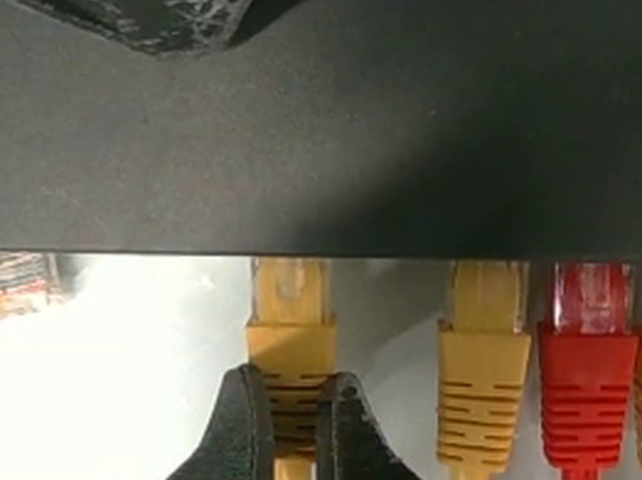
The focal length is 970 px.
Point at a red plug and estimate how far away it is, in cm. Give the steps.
Pixel: (584, 336)
Endpoints: (542, 418), (626, 418)
Apparent size = 626 - 542 = 84 px
Real size ≈ 1.2 cm
Depth = focal length * real size / apparent size = 970 * 1.2 / 84 = 13.9 cm
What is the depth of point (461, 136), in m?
0.126
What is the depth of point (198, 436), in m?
0.163
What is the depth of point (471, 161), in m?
0.127
